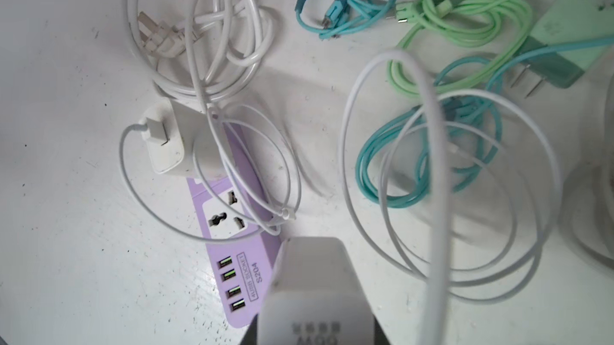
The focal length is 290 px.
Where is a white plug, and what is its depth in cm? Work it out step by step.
Position in the image: (314, 338)
Edges: (257, 329), (374, 331)
Size in pixels = sqrt((374 - 257)^2 + (331 - 329)^2) = 117 px
Physical size ≈ 2.8 cm
Distance = focal length * physical size / size in pixels = 290 * 2.8 / 117 = 6.9 cm
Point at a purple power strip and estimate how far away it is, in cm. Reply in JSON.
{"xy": [248, 257], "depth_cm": 22.2}
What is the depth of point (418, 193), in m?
0.20
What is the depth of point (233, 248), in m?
0.23
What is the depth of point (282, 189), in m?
0.25
